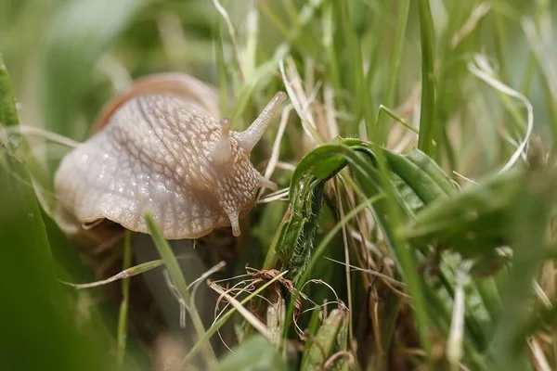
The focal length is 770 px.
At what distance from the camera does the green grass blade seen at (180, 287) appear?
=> 120 mm or so.
